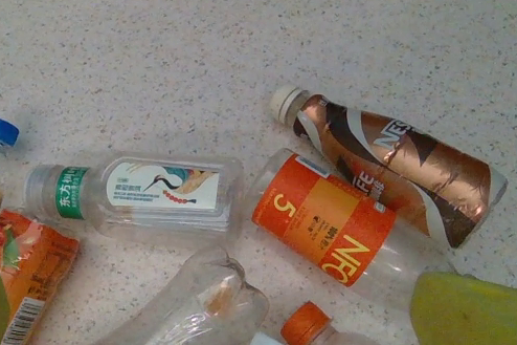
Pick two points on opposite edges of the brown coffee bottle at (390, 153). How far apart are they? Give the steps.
Physical size ~ 15.4 cm
Opposite edges: (293, 87), (484, 218)
Apparent size = sqrt((484 - 293)**2 + (218 - 87)**2) = 232 px
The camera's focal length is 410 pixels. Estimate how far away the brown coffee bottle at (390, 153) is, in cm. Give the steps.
Depth = focal length * physical size / apparent size = 410 * 15.4 / 232 = 27.2 cm
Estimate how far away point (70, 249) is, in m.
0.291
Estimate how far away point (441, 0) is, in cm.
37.6
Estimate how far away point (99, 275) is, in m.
0.315
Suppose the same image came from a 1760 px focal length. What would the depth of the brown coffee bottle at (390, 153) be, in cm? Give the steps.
Depth = focal length * physical size / apparent size = 1760 * 15.4 / 232 = 116.8 cm
